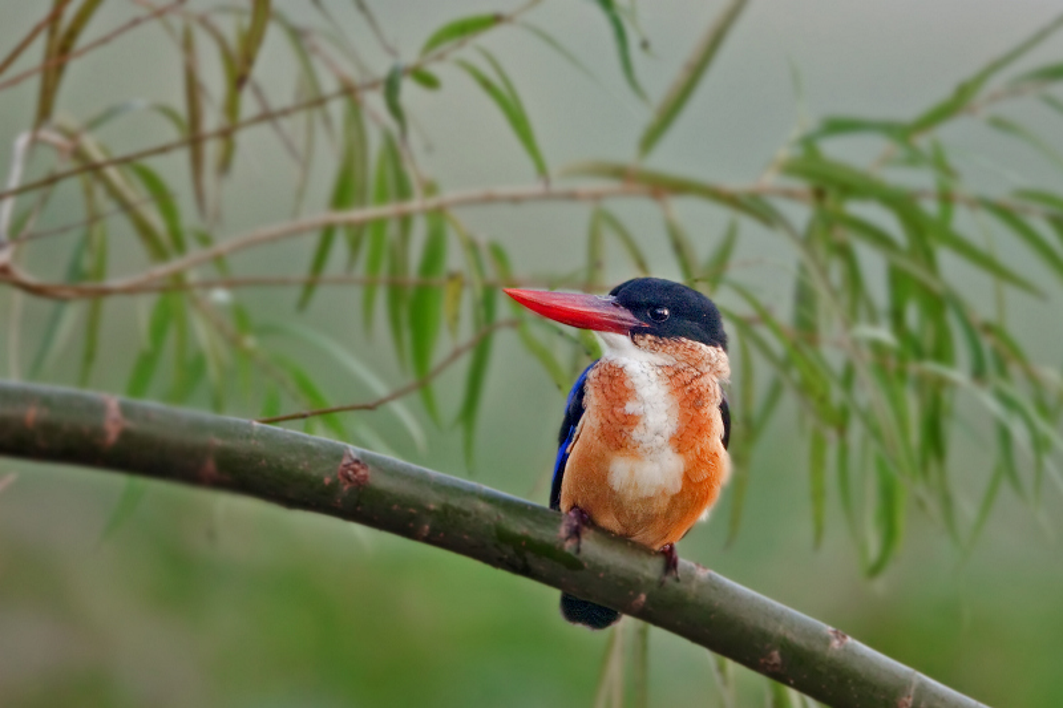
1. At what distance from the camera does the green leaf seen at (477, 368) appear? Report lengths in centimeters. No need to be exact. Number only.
86
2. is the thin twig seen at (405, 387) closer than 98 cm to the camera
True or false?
true
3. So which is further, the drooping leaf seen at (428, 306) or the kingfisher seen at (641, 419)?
drooping leaf
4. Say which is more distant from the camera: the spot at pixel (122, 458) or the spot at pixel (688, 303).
spot at pixel (688, 303)
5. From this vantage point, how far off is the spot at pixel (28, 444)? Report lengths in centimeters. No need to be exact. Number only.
45
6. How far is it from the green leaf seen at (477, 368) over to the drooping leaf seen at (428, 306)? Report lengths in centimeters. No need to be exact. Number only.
6
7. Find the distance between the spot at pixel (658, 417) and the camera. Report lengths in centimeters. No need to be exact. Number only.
68
